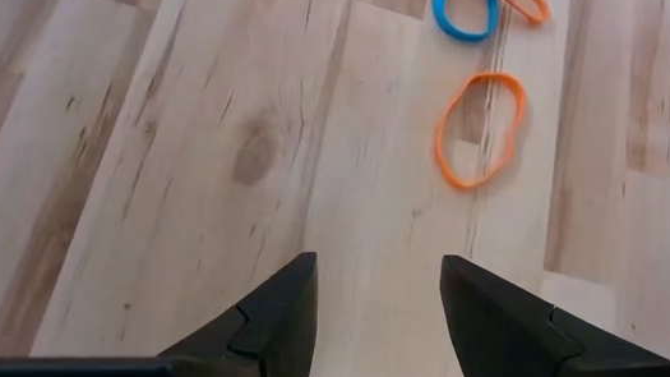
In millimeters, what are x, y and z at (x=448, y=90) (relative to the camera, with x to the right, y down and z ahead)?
(61, -53, 224)

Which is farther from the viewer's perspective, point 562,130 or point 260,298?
point 562,130

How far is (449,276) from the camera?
9.6cm

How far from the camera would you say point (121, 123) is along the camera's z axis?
0.194 meters

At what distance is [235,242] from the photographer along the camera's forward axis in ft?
0.618

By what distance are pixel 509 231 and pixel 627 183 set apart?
80mm

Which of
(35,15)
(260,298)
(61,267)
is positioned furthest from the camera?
(35,15)

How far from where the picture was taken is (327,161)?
204 millimetres

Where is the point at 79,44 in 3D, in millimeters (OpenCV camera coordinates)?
(-121, -68, 199)

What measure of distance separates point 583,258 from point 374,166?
12.1 cm

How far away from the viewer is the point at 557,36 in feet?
0.799

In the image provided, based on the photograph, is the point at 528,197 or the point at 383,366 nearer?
the point at 383,366

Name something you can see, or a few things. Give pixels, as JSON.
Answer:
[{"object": "orange band", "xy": [480, 128]}]

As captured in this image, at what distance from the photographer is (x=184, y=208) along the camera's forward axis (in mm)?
189

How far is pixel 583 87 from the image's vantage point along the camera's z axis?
0.238 m

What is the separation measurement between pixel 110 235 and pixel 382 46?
163 mm

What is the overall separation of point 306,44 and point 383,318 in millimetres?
143

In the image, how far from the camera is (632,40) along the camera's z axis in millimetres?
252
